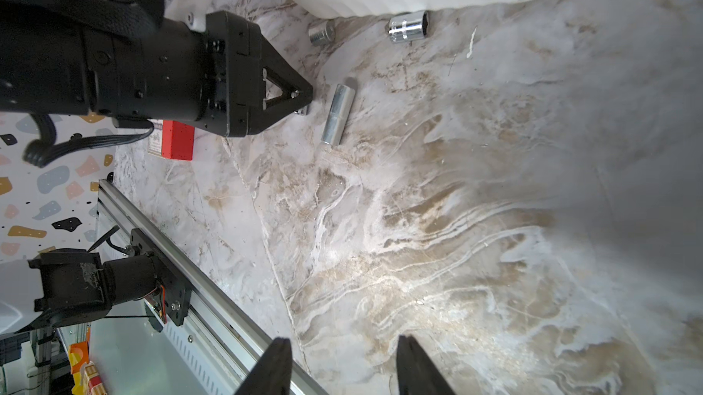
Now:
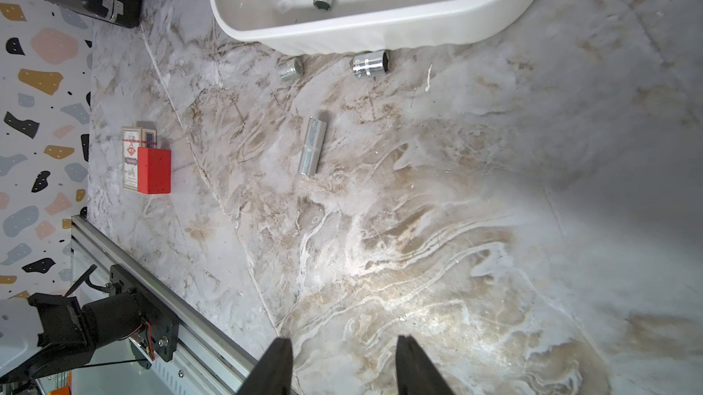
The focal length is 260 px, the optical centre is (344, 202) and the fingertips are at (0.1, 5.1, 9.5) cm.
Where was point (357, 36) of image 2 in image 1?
out of view
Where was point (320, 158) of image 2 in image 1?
[345, 128]
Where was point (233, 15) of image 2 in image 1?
out of view
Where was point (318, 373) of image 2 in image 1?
[325, 350]
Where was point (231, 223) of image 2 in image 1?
[249, 193]
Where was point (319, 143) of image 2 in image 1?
[345, 112]
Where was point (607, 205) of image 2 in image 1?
[673, 190]
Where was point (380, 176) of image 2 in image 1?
[408, 149]
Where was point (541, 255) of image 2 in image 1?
[585, 243]
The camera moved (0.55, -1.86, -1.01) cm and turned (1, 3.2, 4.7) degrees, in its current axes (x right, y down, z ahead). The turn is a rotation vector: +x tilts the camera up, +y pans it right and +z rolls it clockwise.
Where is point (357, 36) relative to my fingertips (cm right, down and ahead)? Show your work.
Match in image 1: out of view, so can't triangulate
Depth ≈ 17.2 cm
Right of the camera ≈ 0.8 cm
Down from the camera ≈ -10.3 cm
Offset = (right, down, depth) − fingertips = (0.8, -10.3, 17.2) − (0.1, 5.1, 9.5) = (0.7, -15.4, 7.7) cm
Between the fingers? no
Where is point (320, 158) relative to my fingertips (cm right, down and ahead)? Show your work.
Match in image 1: (345, 128)
Lens distortion: small, but non-square pixels can throw off triangulation
Depth ≈ 24.8 cm
Right of the camera ≈ -2.3 cm
Down from the camera ≈ -3.9 cm
Offset = (right, down, depth) − fingertips = (-2.3, -3.9, 24.8) − (0.1, 5.1, 9.5) = (-2.4, -9.0, 15.3) cm
Between the fingers? no
